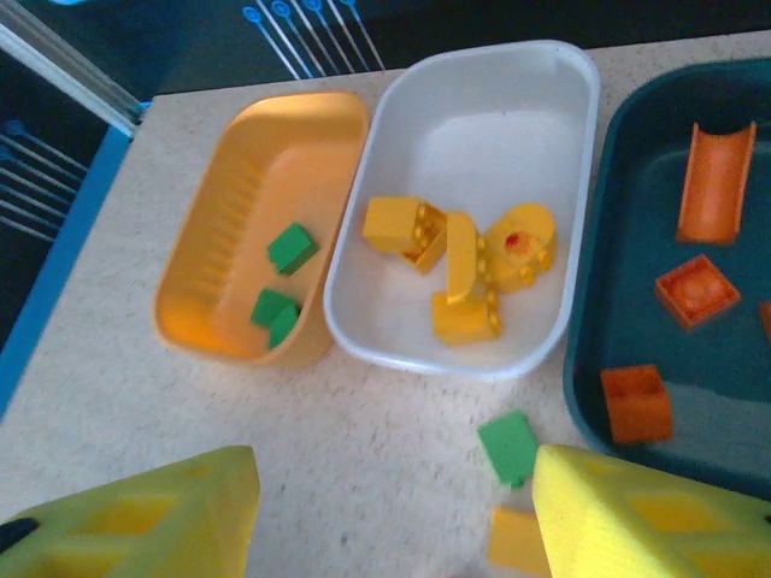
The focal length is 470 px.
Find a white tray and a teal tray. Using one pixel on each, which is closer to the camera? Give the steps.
White tray: pixel (506, 121), depth ≈ 38.9 cm
Teal tray: pixel (614, 181), depth ≈ 30.2 cm
Depths: 30.2 < 38.9
Closer: teal tray
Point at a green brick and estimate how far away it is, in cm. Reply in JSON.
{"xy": [508, 447], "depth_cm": 29.6}
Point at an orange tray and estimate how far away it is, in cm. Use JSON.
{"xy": [229, 205], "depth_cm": 45.5}
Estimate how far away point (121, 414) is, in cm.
46.4
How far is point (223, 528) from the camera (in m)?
0.076
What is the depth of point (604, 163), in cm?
28.0
